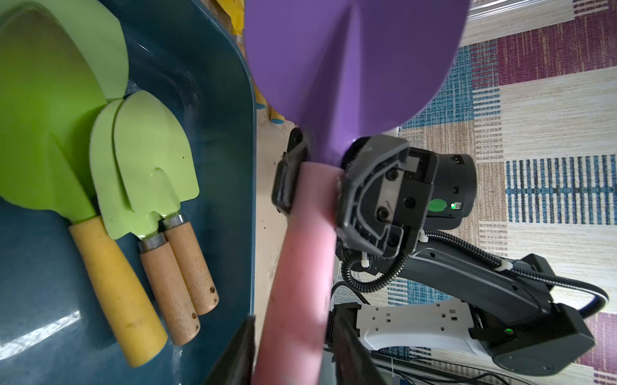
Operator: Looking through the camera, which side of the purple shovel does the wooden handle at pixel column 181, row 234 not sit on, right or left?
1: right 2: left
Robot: 1
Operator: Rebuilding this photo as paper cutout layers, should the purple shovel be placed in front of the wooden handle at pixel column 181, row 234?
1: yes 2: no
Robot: 1
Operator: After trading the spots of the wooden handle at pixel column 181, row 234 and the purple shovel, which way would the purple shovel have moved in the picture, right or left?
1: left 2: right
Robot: 1
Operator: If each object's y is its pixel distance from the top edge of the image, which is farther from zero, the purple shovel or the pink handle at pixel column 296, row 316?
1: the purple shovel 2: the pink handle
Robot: 2
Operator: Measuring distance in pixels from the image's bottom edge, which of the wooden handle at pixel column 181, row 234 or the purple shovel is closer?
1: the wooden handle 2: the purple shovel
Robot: 1
